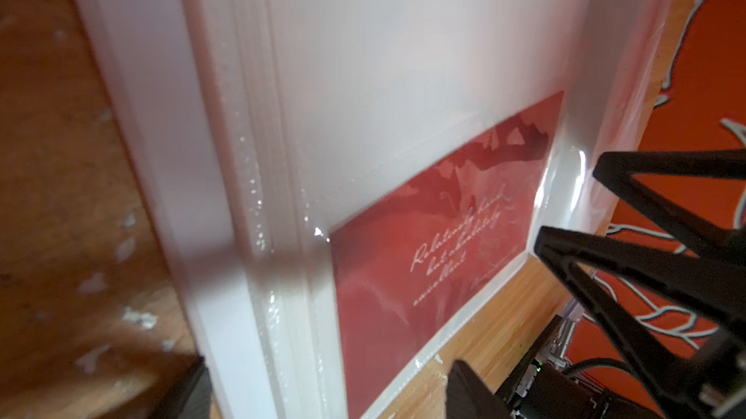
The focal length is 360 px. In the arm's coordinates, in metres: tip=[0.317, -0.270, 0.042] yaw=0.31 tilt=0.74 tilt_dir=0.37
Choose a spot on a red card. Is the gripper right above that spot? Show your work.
Red card: pixel (419, 252)
Going straight down, the gripper lands at: (288, 338)
Offset right in the image ~ 0.056 m
Offset up in the image ~ 0.007 m
Image right, in the arm's axes = (cos(yaw), sin(yaw)) = (cos(0.31), sin(0.31)) = (0.952, 0.305)
Image up, in the arm's axes = (-sin(yaw), cos(yaw)) = (-0.305, 0.952)
Move = offset right * image right + offset up * image up = 0.056 * (0.952, 0.305) + 0.007 * (-0.305, 0.952) = (0.051, 0.024) m
Target = tip + move = (0.317, -0.270) + (0.051, 0.024) = (0.368, -0.246) m
Distance to move = sqrt(0.051**2 + 0.024**2) = 0.056 m
Lined up (within 0.02 m)? 0.056 >= 0.02, so no
